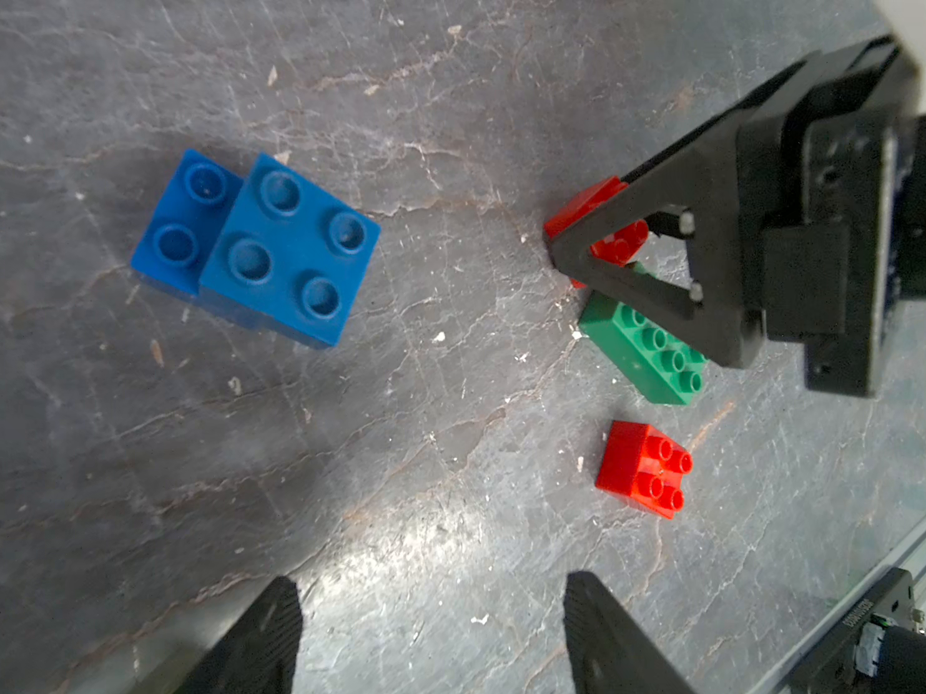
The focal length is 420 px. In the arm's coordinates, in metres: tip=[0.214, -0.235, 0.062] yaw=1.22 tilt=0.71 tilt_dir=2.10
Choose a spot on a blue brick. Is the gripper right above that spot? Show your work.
Blue brick: pixel (285, 271)
Spot straight below the gripper: (353, 535)
Error right in the picture: about -0.030 m
Error up in the picture: about 0.071 m
Picture right, in the arm's axes = (cos(yaw), sin(yaw)) = (cos(1.22), sin(1.22)) = (0.344, 0.939)
Picture up, in the arm's axes = (-sin(yaw), cos(yaw)) = (-0.939, 0.344)
Move = error right * picture right + error up * picture up = -0.030 * (0.344, 0.939) + 0.071 * (-0.939, 0.344) = (-0.077, -0.004) m
Goal = tip + move = (0.214, -0.235) + (-0.077, -0.004) = (0.137, -0.239) m
Length of the move = sqrt((-0.077)^2 + (-0.004)^2) = 0.077 m
Lined up (within 0.02 m)? 0.077 >= 0.02, so no
